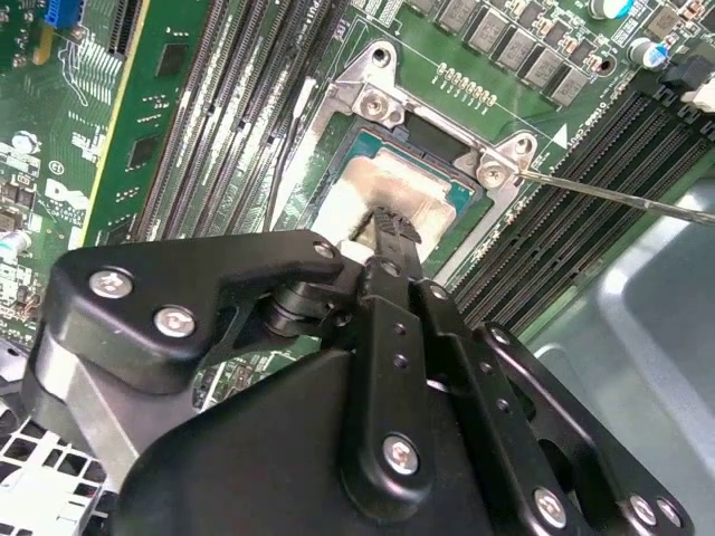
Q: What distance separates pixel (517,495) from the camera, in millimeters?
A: ~65 mm
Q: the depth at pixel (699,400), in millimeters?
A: ~129 mm
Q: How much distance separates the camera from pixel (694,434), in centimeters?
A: ~12.6 cm
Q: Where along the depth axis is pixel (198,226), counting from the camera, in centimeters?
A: ~16.6 cm
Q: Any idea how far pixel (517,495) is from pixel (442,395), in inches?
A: ~1.1 in
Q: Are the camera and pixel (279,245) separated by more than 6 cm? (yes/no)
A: yes
